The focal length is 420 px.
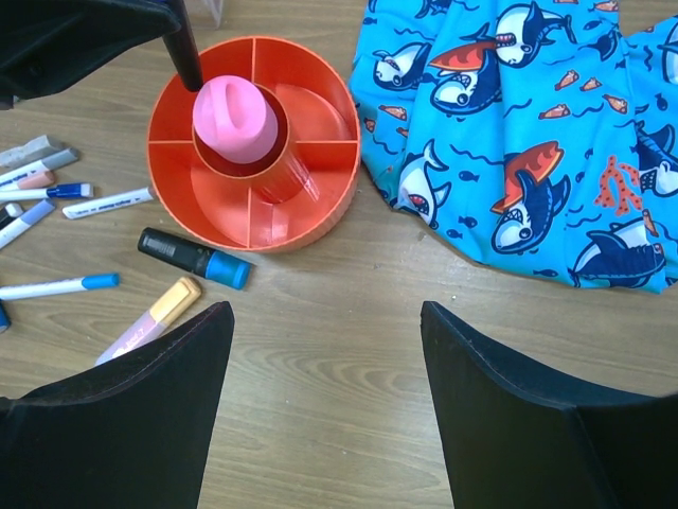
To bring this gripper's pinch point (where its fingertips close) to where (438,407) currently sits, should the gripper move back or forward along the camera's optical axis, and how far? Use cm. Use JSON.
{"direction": "back", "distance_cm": 2.5}

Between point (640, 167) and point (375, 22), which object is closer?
point (640, 167)

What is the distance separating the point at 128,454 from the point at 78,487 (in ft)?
0.040

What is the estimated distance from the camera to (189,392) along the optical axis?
106 mm

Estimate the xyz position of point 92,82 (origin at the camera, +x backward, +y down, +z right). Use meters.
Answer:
(-0.406, -0.172, -0.246)

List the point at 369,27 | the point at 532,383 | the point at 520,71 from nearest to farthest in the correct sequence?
the point at 532,383, the point at 520,71, the point at 369,27

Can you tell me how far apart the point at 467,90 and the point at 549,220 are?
119mm

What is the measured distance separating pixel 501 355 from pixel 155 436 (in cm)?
7.7

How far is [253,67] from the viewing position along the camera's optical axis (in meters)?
0.293

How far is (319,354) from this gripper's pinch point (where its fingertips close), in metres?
0.223

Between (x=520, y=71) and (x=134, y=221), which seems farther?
(x=134, y=221)

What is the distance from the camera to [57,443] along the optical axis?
0.188ft

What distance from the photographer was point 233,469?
36.3 centimetres

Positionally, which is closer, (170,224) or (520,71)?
(520,71)

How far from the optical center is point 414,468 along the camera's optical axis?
13.63 inches

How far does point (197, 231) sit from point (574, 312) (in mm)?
304

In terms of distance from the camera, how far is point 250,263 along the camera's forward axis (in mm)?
375

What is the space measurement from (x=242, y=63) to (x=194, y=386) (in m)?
0.270

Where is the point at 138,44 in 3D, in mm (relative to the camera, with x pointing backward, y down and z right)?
(-195, -101, -97)

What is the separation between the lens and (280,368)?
365 millimetres

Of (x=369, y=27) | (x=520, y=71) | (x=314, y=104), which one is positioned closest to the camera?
(x=520, y=71)

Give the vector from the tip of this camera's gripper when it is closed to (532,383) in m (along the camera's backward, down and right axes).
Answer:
(0.073, 0.004, 0.041)

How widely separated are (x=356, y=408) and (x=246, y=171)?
8.58 inches

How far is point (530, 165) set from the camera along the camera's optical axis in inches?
11.98

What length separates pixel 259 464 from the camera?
0.361 meters

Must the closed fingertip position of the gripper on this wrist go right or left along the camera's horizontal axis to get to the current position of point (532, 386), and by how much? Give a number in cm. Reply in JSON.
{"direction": "right", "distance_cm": 4.0}

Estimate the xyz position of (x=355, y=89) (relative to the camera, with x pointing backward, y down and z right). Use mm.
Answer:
(-344, -139, 11)
